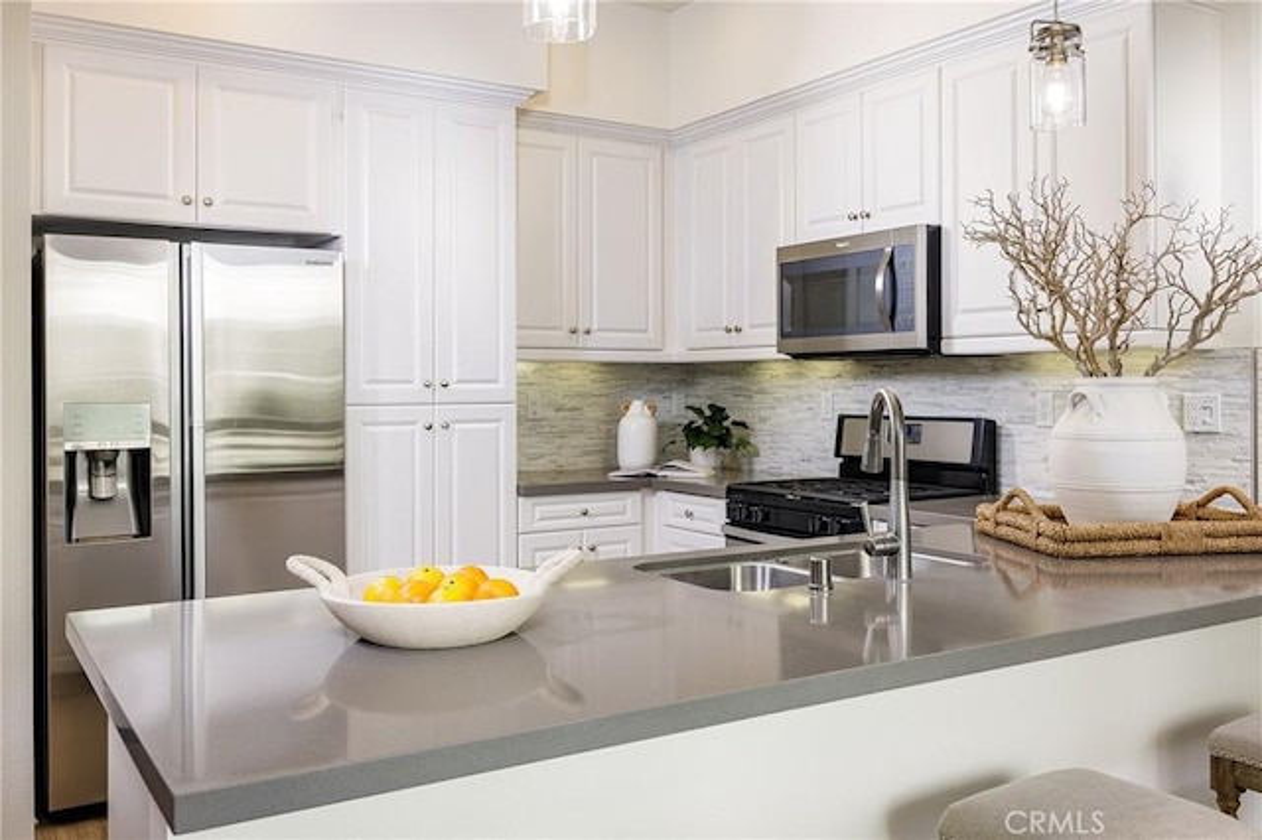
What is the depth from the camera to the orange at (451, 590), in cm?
150.3
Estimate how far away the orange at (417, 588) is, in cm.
152.0
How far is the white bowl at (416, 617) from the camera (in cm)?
145.6
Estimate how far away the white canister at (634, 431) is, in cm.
462.5
